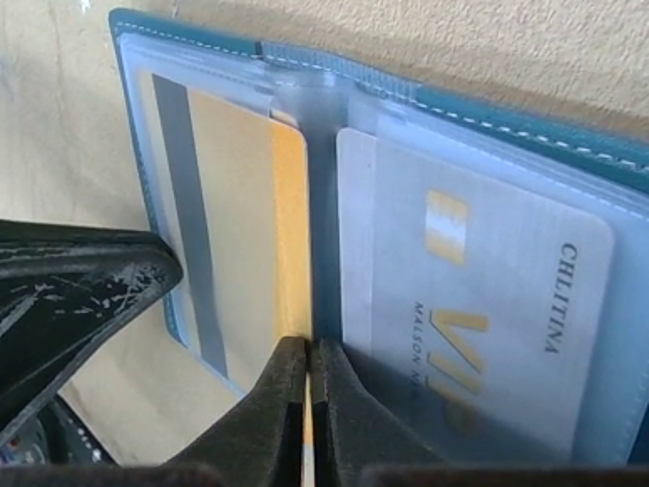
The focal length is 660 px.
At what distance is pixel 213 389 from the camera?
0.706 ft

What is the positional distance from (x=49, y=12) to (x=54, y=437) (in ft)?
0.82

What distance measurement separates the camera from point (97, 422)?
1.058ft

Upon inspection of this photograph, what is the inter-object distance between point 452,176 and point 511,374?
3.3cm

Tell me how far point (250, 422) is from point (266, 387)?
16mm

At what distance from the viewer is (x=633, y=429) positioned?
3.60 inches

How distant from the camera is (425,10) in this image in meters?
0.11

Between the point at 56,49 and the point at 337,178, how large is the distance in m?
0.14

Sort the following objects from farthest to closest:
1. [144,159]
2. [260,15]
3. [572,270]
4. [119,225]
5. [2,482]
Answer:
1. [119,225]
2. [144,159]
3. [260,15]
4. [572,270]
5. [2,482]

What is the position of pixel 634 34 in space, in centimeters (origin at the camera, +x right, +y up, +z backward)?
(4.1, 2.8, -8.9)

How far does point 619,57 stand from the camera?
0.300 feet

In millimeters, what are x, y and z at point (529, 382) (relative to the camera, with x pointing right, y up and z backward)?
(32, -22, -102)

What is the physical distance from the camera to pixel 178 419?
0.25 m

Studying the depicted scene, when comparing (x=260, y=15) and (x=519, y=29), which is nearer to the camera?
(x=519, y=29)

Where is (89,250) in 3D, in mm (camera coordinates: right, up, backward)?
(-59, -2, -163)

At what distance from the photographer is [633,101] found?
0.303ft

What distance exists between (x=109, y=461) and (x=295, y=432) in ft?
0.90

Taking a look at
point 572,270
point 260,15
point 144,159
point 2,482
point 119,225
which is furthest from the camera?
point 119,225

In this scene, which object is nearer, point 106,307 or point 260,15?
point 260,15

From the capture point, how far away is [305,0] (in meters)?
0.13

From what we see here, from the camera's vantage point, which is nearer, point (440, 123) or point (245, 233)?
point (440, 123)

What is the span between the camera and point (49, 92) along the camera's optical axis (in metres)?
0.23

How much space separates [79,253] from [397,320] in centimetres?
8.5
